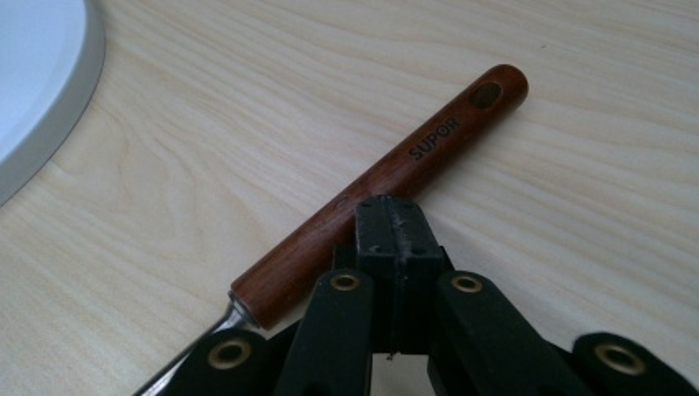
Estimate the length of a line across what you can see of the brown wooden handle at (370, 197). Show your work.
Physical span ≈ 12.7 cm
Edges: (246, 309), (515, 68)
Span in pixels = sqrt((515 - 246)^2 + (309 - 68)^2) = 361 px
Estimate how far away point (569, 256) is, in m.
0.114
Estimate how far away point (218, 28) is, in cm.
17.8
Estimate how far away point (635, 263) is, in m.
0.112
